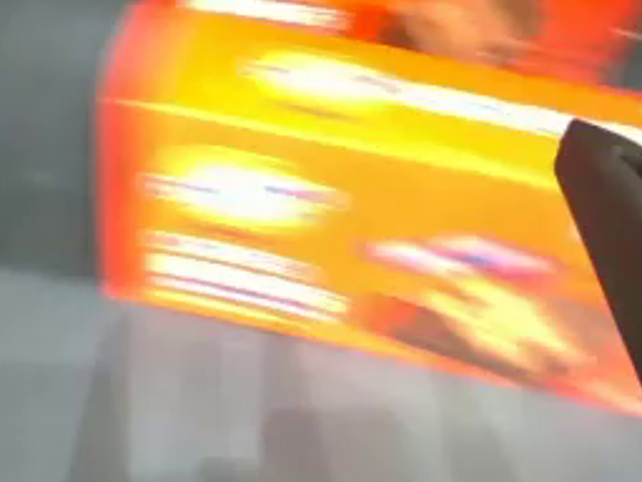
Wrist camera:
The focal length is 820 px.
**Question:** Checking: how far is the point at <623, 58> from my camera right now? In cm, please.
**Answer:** The distance between the lens and the point at <623, 58> is 44.7 cm.

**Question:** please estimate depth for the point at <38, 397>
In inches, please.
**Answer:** From the viewpoint of this photo, the point at <38, 397> is 10.6 in away.

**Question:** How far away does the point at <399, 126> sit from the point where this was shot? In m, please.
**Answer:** The distance from the camera to the point at <399, 126> is 0.236 m.

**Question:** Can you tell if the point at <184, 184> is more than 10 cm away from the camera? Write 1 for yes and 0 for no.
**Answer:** 1

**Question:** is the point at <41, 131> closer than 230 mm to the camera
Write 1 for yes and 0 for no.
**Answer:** 0

